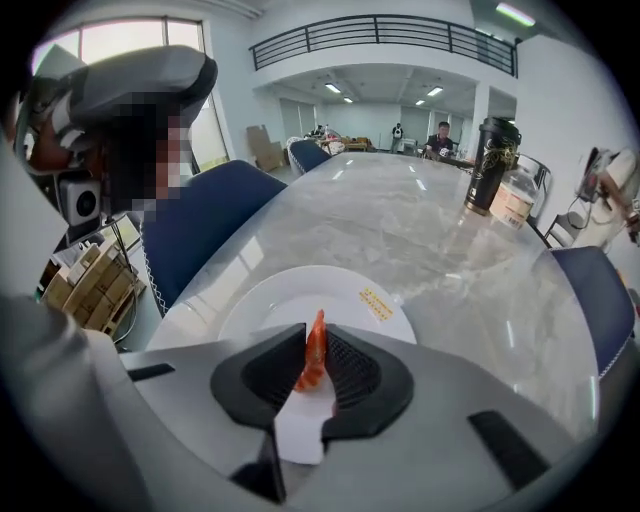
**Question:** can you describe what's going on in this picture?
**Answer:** a gripper with black jaws is holding something small and orange-red over a white plate on a glossy, marble-look table. dark blue chairs sit around the table, and a black tumbler and a clear jar stand on it. behind it is a big bright room with a railed balcony and a few people.

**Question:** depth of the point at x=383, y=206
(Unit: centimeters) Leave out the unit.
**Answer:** 25.0

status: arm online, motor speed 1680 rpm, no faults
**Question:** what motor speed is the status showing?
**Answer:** 1680 rpm

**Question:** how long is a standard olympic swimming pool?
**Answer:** an olympic pool is 50 metres long.

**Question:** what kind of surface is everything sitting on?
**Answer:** it's a shiny grey table with a marble-like pattern.

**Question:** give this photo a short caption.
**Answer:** a gripper holds a small orange item above a plate on a long shiny table.

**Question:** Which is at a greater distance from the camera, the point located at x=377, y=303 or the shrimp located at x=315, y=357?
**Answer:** point located at x=377, y=303

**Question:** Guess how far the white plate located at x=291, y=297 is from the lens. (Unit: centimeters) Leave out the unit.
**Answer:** 14.3

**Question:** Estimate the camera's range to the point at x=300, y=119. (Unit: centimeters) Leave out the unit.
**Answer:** 431.3

